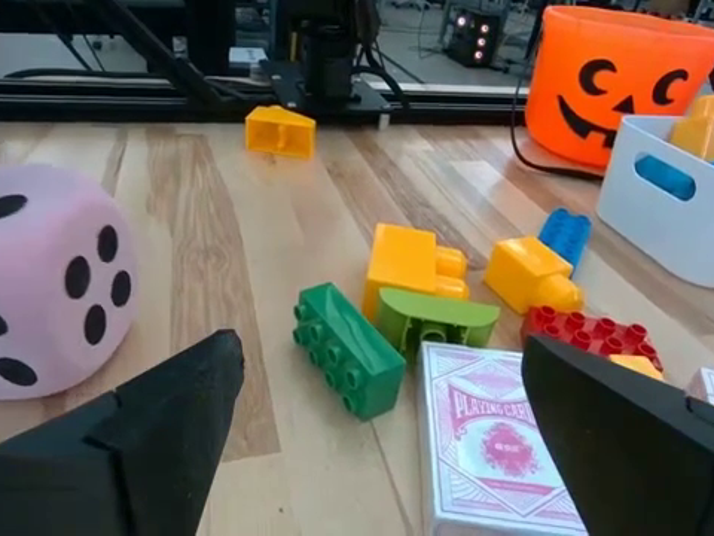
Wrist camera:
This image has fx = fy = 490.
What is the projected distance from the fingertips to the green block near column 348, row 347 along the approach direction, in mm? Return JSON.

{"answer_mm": 95}

